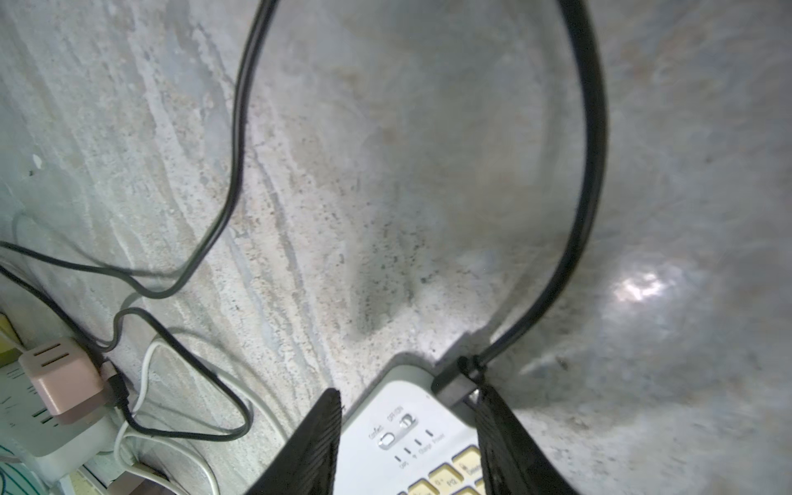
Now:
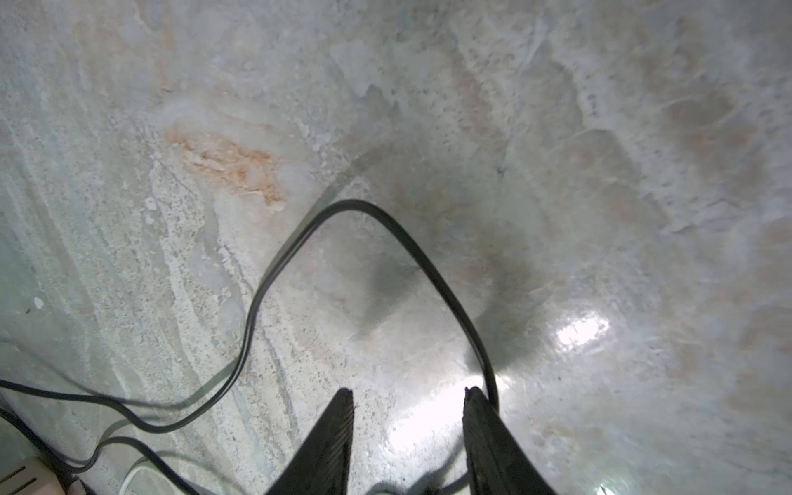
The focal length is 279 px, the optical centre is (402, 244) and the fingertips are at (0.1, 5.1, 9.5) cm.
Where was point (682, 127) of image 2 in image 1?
out of view
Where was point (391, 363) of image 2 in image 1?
[420, 174]
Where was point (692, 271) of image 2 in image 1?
out of view
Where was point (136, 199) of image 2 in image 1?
out of view
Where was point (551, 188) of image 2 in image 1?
out of view
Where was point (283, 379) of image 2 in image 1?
[283, 222]
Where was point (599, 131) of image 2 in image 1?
out of view
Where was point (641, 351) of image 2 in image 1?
out of view
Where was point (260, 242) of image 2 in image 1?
[239, 4]
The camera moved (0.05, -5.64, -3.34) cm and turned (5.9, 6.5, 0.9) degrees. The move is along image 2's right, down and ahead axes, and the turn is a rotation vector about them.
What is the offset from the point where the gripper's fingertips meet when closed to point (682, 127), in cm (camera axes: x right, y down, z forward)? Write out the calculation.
Same point in image 1: out of view, so can't triangulate
Depth ~ 7.6 cm
Right of the camera ~ 7.6 cm
Down from the camera ~ -3.0 cm
From the fingertips = (right, down, depth) - fingertips = (7.6, -3.0, 7.6) - (0.1, 5.1, 9.5) = (7.5, -8.1, -1.9) cm
Would closing now pinch that exact spot? no
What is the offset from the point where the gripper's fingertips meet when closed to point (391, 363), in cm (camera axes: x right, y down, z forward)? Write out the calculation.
Same point in image 1: (420, 174)
Lens distortion: small
Without the rotation = (420, 174) rotated by (-5.9, -6.5, -0.9) degrees = (387, 204)
Disparity in y = 204 - 363 = -159 px
Pixels from centre = 204 - 244 = -40 px
Depth = (focal length * move down - pixels from centre * move ahead) / disparity = (279 * (-5.64) - (-40) * (-3.34)) / (-159) = (-1573.56 - 133.6) / (-159) = -1707.16 / (-159) = 10.7 cm
Right of the camera ~ -0.5 cm
Down from the camera ~ 4.2 cm
From the fingertips = (right, down, depth) - fingertips = (-0.5, 4.2, 10.7) - (0.1, 5.1, 9.5) = (-0.6, -0.9, 1.2) cm
Would closing now pinch that exact spot? maybe
